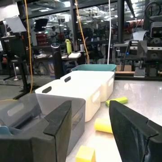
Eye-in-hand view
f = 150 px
the spot at (157, 20) or the spot at (54, 17) nearer to camera
Reply in plain English.
The spot at (157, 20) and the spot at (54, 17) differ in depth, and the closer of them is the spot at (157, 20).
the spot at (48, 78) or the spot at (130, 56) nearer to camera
Reply in plain English.
The spot at (48, 78) and the spot at (130, 56) differ in depth, and the closer of them is the spot at (130, 56).
the spot at (2, 31) or the spot at (108, 105) nearer to camera
Reply in plain English.
The spot at (2, 31) and the spot at (108, 105) differ in depth, and the closer of them is the spot at (108, 105).
i need the depth for the spot at (60, 90)
Reply in plain English.
The picture puts the spot at (60, 90) at a depth of 22.3 in.
What's the distance between the spot at (2, 31) and the spot at (60, 90)? Reply in plain English.
The spot at (60, 90) lies at a distance from the spot at (2, 31) of about 163.5 in.
